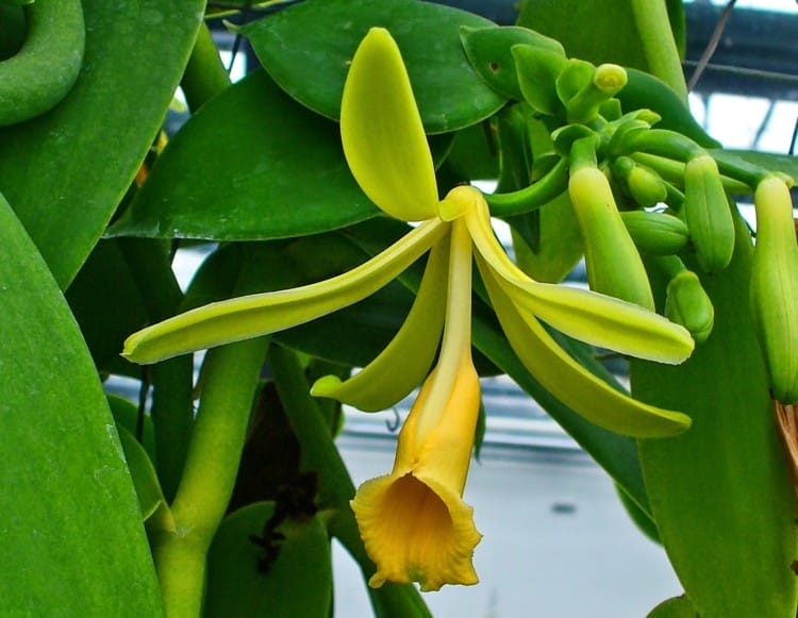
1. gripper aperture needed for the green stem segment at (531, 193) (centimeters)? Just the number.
0.4
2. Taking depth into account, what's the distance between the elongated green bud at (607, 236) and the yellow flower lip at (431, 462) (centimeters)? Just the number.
4.2
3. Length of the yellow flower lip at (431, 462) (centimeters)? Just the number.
5.4
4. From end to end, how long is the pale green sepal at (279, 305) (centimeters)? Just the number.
5.1
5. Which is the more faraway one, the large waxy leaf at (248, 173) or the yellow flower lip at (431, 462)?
large waxy leaf
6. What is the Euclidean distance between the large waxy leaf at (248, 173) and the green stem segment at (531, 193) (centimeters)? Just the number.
4.7
